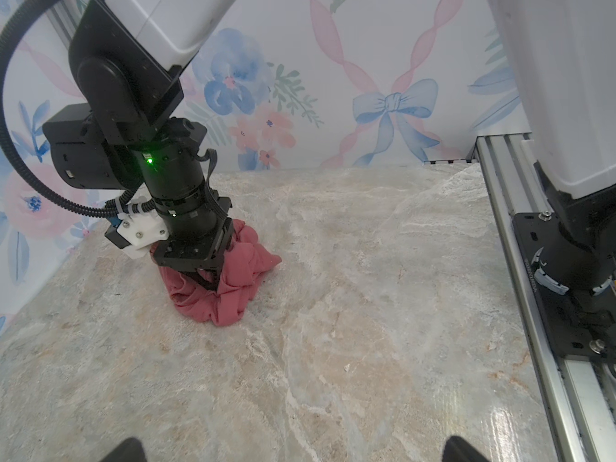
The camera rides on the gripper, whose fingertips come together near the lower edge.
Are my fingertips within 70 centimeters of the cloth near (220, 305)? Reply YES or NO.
YES
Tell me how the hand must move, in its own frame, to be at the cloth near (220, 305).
left by 9.2 centimeters, down by 12.2 centimeters and forward by 27.6 centimeters
